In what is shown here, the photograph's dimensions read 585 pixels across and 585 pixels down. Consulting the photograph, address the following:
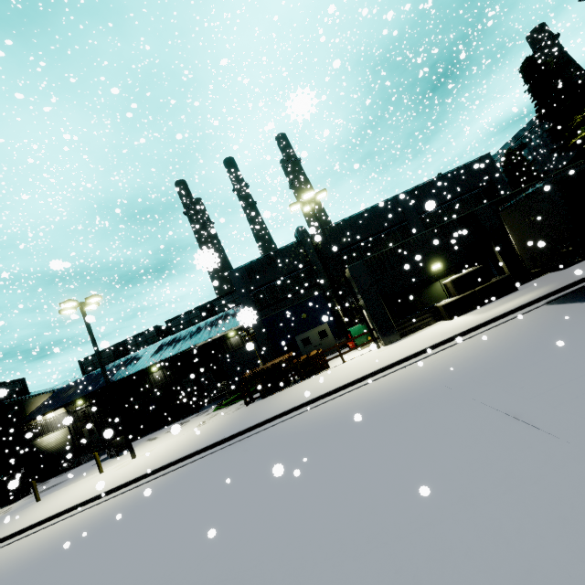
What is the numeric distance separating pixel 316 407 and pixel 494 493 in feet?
26.8

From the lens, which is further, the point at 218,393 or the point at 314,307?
the point at 218,393

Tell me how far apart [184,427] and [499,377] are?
67.4ft

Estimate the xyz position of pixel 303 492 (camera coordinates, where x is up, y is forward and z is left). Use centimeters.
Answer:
(-412, 604, -22)

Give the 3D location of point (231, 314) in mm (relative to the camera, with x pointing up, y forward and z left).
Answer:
(-2367, 30922, 6426)

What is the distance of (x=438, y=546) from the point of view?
3.53 metres

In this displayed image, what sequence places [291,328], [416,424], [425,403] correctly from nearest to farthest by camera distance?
1. [416,424]
2. [425,403]
3. [291,328]

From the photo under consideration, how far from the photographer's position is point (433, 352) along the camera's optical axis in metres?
11.7

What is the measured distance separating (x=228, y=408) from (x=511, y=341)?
17701mm

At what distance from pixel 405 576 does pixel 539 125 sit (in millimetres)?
55544

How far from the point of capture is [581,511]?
3199 mm

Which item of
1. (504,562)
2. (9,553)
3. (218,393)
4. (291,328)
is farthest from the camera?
(218,393)

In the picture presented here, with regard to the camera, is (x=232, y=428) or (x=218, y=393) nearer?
(x=232, y=428)

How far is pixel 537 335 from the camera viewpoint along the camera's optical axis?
8734 millimetres

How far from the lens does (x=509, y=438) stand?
16.0 ft

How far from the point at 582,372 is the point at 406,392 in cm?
414

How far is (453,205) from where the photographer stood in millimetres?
25406

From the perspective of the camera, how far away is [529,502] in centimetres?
358

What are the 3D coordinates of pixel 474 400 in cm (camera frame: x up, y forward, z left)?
(-245, 662, -413)

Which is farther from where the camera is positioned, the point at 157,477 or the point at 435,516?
the point at 157,477

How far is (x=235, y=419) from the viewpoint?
49.5 feet

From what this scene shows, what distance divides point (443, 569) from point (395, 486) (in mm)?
1708

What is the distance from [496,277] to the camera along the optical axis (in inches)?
621
